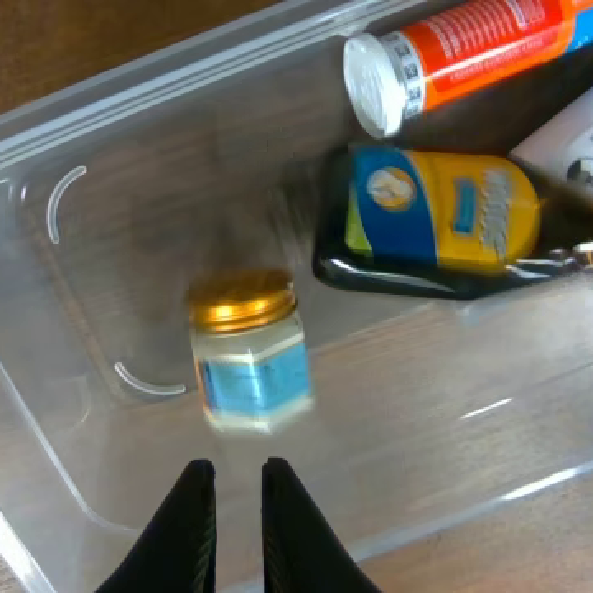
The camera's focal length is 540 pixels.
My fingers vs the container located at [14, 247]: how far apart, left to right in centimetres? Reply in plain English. The left/right displacement of the container located at [14, 247] relative to the tool tip is 8.7 cm left.
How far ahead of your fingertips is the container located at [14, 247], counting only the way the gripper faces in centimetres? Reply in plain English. Ignoring sideways offset, the container located at [14, 247] is ahead of the fingertips along the gripper's pointing direction by 11.9 cm.
